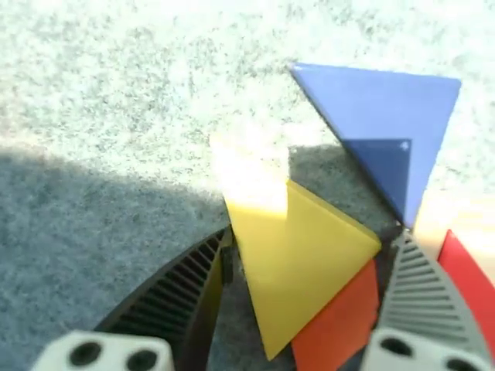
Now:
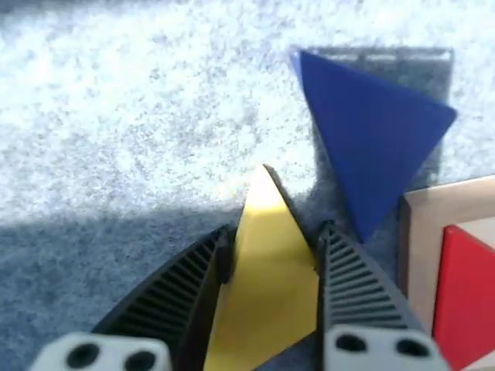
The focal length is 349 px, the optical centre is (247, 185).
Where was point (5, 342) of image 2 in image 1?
out of view
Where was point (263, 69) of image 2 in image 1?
[337, 19]
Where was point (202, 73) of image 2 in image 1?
[283, 6]
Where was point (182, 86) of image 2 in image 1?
[261, 12]
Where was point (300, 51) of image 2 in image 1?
moved
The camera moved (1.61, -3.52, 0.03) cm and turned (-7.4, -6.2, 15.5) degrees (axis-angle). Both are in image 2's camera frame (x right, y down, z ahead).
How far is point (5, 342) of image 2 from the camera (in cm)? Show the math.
Same point in image 1: out of view, so can't triangulate
Estimated depth ≈ 14.7 cm
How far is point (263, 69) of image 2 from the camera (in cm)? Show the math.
Same point in image 1: (337, 19)
Lens distortion: small
Without the rotation = (337, 19) rotated by (7.4, 6.2, -15.5) degrees = (327, -72)
Parallax in y = -72 - 69 = -141 px
Pixels from centre = -72 - 185 = -257 px
Depth = (focal length × move down - pixels from centre × move ahead) / parallax = (349 × (-3.52) - (-257) × 0.03) / (-141) = (-1228.48 - (-7.71)) / (-141) = -1220.77 / (-141) = 8.7 cm
